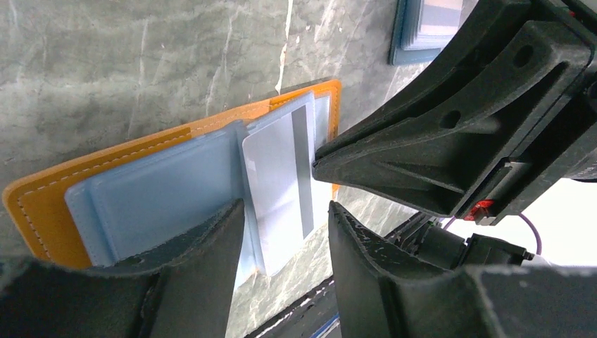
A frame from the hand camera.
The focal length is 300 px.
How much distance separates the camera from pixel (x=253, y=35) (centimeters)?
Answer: 13.0 centimeters
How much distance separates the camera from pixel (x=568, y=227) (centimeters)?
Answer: 58.8 centimeters
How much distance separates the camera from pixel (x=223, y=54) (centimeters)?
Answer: 12.3 centimeters
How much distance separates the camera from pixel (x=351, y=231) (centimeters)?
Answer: 10.1 centimeters
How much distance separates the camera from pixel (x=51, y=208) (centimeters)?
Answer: 9.3 centimeters
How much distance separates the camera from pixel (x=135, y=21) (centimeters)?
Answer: 9.5 centimeters
